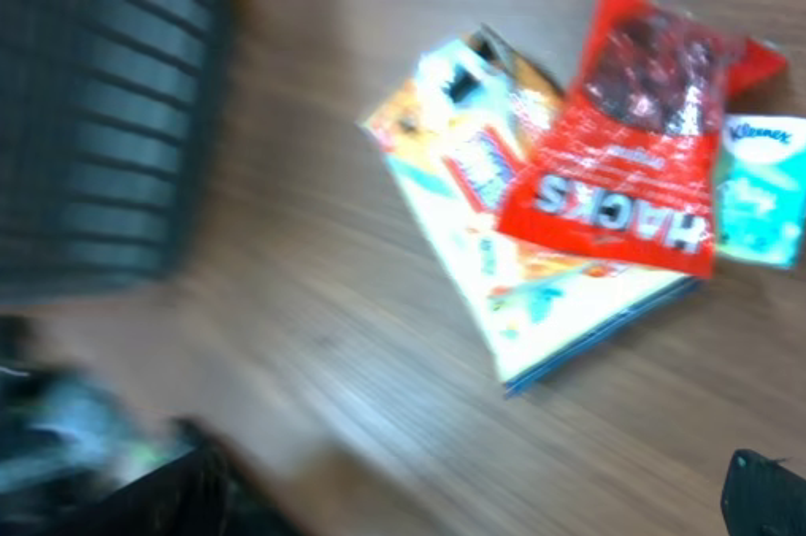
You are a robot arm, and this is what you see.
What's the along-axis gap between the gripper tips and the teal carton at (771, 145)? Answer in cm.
19.2

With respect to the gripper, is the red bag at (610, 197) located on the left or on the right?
right

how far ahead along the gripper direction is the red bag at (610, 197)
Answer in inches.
7.7

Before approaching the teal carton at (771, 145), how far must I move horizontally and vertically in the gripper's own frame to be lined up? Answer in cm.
14.7 to the right, 2.8 up

